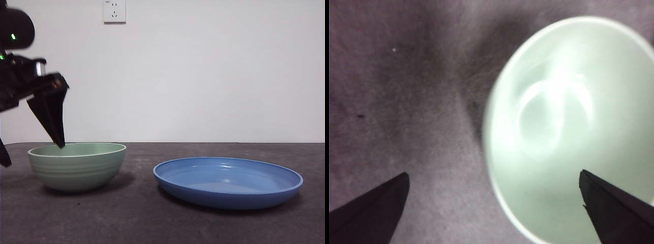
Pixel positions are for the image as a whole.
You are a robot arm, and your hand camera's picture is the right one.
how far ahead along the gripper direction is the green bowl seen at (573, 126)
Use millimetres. ~71 millimetres.
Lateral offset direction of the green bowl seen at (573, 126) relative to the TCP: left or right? Right.
